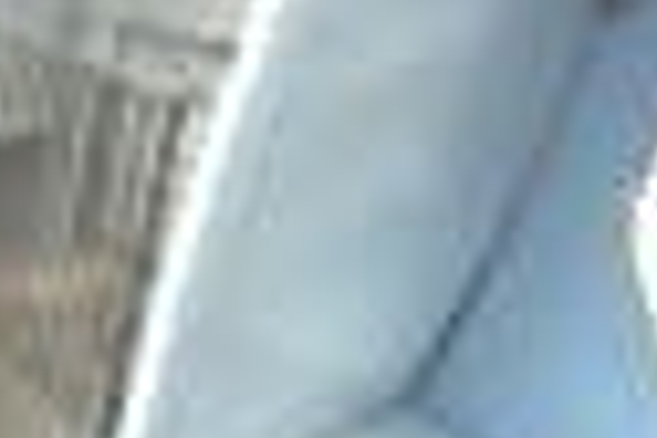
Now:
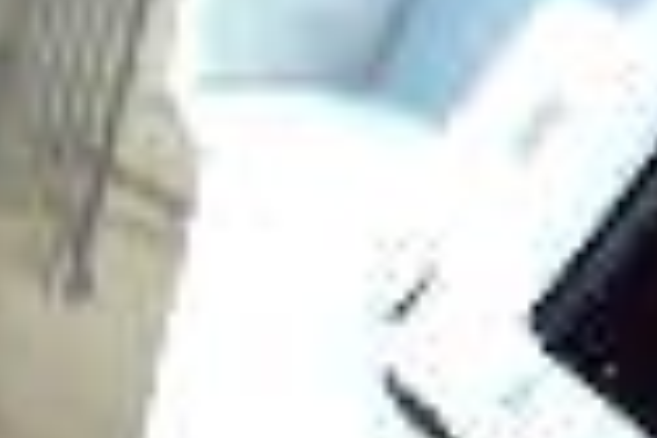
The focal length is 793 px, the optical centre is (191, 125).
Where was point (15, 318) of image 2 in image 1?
[59, 414]
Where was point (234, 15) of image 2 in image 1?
[187, 435]
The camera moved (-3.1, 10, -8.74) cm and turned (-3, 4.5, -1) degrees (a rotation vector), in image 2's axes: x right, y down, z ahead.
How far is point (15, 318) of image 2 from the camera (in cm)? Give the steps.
Same point in image 1: (59, 414)
Lens distortion: too large to triangulate
Depth by eye ≈ 175.2 cm
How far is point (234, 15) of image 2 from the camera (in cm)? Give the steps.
Same point in image 1: (187, 435)
Lens distortion: too large to triangulate
Depth by eye ≈ 26.8 cm
